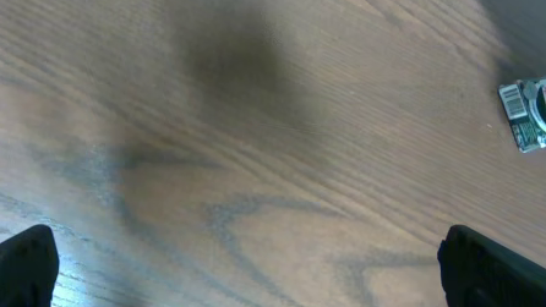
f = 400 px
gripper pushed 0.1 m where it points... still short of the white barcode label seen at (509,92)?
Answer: Yes
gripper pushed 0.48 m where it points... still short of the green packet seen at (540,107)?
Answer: No
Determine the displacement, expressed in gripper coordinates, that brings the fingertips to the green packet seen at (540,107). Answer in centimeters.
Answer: 27.4 cm right; 8.7 cm down; 26.0 cm forward
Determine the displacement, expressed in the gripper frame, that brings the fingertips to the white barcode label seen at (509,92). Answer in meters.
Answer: 0.251 m right; 0.078 m down; 0.274 m forward
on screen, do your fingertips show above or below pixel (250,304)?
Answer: Above
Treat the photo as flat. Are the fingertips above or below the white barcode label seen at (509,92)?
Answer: Below
